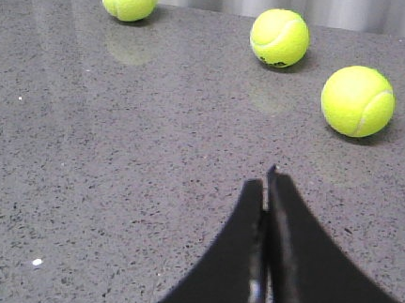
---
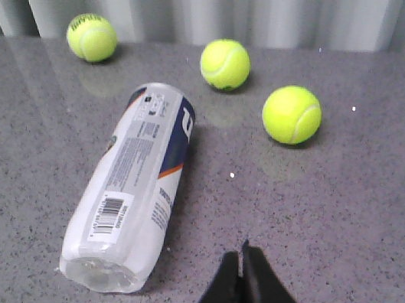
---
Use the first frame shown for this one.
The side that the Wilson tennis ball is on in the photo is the right.
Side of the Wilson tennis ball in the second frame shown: left.
